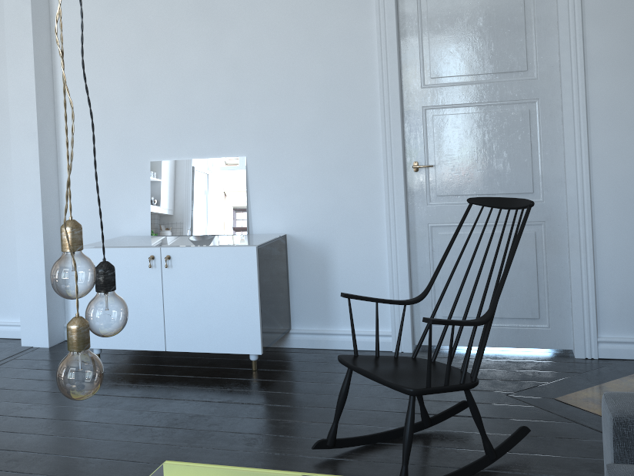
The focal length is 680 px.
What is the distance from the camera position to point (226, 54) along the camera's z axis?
433 cm

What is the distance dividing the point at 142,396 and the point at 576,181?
2660mm

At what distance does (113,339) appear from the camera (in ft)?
13.7

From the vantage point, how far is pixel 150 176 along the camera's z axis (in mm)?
4589

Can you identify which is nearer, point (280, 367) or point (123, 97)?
point (280, 367)

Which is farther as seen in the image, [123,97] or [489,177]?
[123,97]

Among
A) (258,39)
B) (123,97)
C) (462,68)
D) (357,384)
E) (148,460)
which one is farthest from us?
(123,97)

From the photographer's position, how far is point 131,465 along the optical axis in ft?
9.50

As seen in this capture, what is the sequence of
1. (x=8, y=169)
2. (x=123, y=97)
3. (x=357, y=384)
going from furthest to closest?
(x=8, y=169) > (x=123, y=97) > (x=357, y=384)

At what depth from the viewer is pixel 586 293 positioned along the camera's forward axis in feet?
12.9

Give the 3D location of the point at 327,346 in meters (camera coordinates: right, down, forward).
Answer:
(0.06, 0.67, 4.38)

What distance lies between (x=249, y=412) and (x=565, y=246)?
203cm

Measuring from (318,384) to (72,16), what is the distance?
3016 mm

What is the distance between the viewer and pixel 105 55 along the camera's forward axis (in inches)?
180

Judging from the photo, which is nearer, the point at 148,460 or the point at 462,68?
the point at 148,460

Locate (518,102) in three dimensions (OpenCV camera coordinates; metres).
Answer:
(1.19, -0.80, 3.94)

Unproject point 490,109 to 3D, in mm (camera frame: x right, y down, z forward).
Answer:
(1036, -763, 3997)

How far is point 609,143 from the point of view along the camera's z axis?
12.5ft

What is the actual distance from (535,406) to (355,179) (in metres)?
1.65

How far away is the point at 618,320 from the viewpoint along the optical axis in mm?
3921

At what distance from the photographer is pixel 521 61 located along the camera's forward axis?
391cm

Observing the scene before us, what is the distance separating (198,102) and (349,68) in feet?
3.45

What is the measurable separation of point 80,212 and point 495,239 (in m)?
2.83
